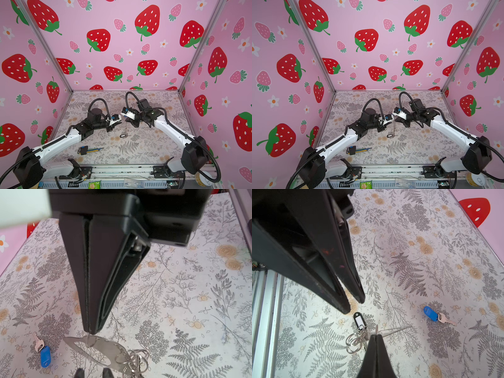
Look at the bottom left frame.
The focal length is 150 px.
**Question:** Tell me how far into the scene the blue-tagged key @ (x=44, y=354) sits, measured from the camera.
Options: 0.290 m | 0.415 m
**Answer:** 0.290 m

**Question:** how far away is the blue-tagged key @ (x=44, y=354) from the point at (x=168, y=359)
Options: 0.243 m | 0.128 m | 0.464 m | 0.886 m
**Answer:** 0.243 m

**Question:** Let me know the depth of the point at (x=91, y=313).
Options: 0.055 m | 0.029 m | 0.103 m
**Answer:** 0.103 m

